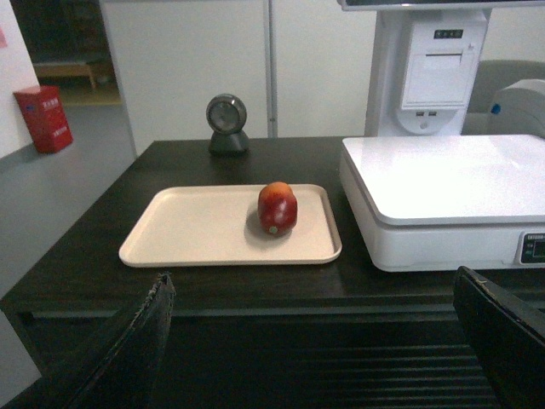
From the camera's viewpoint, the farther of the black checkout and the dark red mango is the dark red mango.
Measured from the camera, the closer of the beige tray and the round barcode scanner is the beige tray.
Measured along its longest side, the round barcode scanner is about 135 millimetres.
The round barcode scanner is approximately 83 millimetres in width.
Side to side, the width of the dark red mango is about 58 millimetres.
